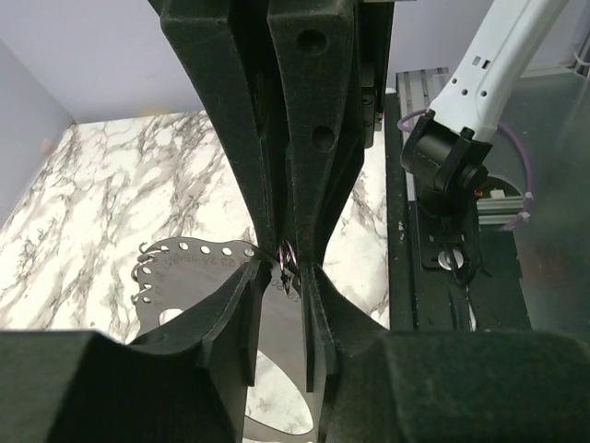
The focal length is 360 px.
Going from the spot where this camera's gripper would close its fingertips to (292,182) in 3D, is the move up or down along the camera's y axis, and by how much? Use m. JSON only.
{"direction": "up", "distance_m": 0.035}

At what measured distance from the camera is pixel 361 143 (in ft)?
0.54

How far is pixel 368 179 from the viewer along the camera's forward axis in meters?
0.56

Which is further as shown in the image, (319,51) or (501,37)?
(501,37)

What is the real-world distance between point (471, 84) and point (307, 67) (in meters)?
0.32

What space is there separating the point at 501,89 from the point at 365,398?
39.1cm

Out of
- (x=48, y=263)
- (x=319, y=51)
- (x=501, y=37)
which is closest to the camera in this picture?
(x=319, y=51)

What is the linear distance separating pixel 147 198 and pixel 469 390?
2.210 ft

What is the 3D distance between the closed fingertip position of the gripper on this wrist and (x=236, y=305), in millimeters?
53

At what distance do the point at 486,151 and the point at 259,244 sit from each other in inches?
13.51

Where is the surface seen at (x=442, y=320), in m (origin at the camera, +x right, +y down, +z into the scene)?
(0.170, 0.111, 0.423)

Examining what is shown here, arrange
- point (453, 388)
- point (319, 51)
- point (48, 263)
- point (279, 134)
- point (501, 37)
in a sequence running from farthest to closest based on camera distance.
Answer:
point (48, 263)
point (501, 37)
point (279, 134)
point (319, 51)
point (453, 388)

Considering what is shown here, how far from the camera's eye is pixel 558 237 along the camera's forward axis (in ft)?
1.47

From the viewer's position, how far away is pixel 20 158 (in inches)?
28.65

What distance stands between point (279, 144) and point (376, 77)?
46 millimetres

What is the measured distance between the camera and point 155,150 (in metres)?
0.71

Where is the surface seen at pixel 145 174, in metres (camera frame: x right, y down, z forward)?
(-0.287, -0.096, 0.677)

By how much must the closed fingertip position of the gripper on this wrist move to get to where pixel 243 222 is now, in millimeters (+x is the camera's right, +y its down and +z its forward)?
(-78, -24, 415)

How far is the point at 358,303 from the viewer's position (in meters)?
0.46

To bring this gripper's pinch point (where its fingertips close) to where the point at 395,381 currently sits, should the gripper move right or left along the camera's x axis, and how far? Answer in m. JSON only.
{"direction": "right", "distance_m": 0.016}

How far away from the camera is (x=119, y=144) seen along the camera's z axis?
74.9 cm

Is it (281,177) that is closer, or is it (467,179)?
(281,177)

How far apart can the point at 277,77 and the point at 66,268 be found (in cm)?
60.5

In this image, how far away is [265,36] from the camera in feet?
0.37

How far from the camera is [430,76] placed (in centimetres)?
66.2

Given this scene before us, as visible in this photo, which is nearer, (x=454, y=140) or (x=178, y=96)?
(x=454, y=140)

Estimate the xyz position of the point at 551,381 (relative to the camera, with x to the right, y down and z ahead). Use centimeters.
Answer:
(2.2, 1.4, 3.1)
